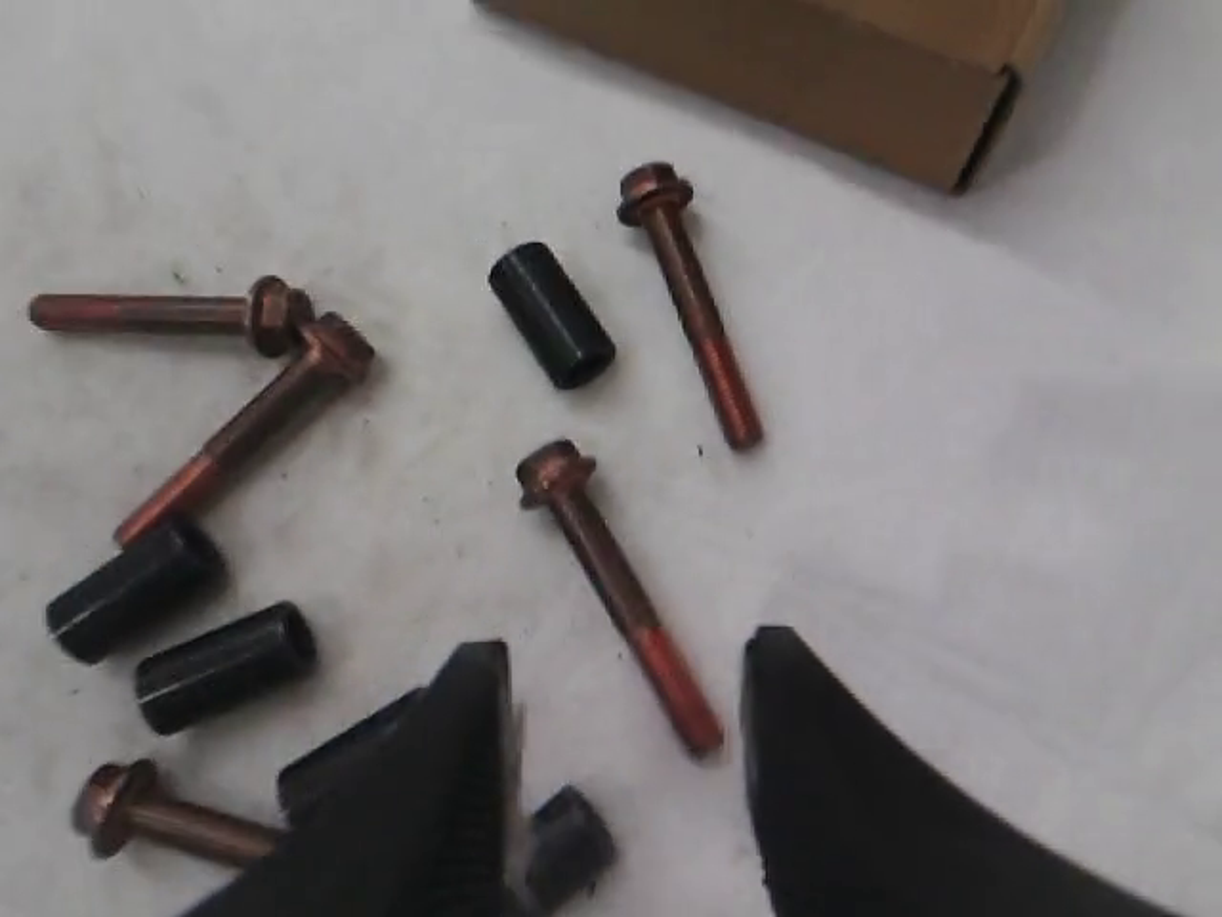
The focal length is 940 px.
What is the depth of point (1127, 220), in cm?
22.2
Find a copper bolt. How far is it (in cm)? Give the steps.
Position in the image: (655, 201)
Endpoints: (645, 167), (721, 429)
Apparent size = √((721 - 645)² + (429 - 167)²) = 273 px
True size ≈ 6.5 cm
Distance = focal length × true size / apparent size = 940 × 6.5 / 273 = 22.4 cm
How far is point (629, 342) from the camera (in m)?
0.23
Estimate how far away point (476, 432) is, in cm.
22.5
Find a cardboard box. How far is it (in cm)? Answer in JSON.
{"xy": [909, 85], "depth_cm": 21.5}
